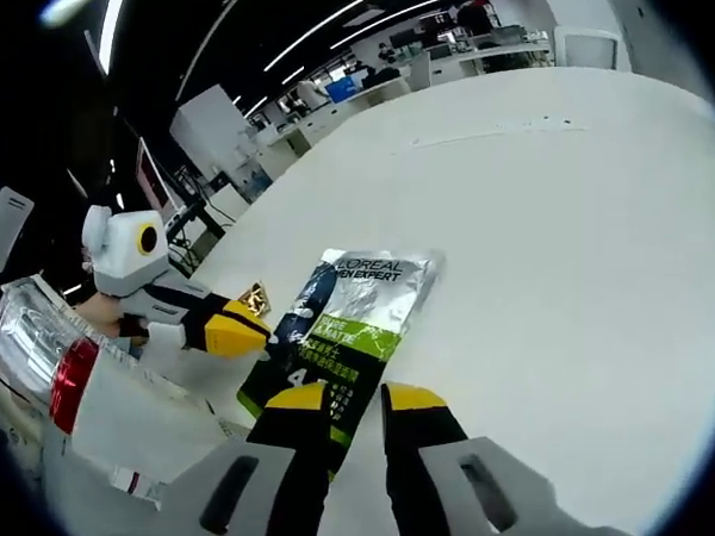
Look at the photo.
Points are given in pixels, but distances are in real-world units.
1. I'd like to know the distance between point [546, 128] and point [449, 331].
Estimated: 282 millimeters.
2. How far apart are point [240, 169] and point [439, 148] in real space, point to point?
Close to 4198 millimeters.
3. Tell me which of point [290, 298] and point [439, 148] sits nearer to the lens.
Point [290, 298], by the look of it.
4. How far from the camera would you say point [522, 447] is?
68 millimeters or so.
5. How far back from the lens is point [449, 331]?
The camera is 127 millimeters from point [449, 331].
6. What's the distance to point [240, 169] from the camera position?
Maybe 3638 millimeters.
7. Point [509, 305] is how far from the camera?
That's 117 millimeters.
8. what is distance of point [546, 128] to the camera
Around 204 millimeters.
